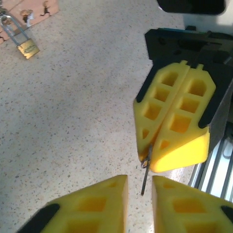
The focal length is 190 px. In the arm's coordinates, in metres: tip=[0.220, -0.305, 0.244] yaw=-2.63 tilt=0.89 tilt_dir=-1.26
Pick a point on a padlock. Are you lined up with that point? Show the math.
Padlock: pixel (28, 48)
Where the gripper would land if it went straight down: (105, 192)
Error right in the picture ≈ -0.157 m
Error up in the picture ≈ 0.239 m
Picture right, in the arm's axes = (cos(yaw), sin(yaw)) = (cos(-2.63), sin(-2.63)) = (-0.872, -0.490)
Picture up, in the arm's axes = (-sin(yaw), cos(yaw)) = (0.490, -0.872)
Move = error right × picture right + error up × picture up = -0.157 × (-0.872, -0.490) + 0.239 × (0.490, -0.872) = (0.254, -0.131) m
Target = tip + move = (0.220, -0.305) + (0.254, -0.131) = (0.474, -0.436) m
Length of the move = √(0.254² + (-0.131)²) = 0.286 m
Lined up (within 0.02 m)? 0.286 ≥ 0.02, so no
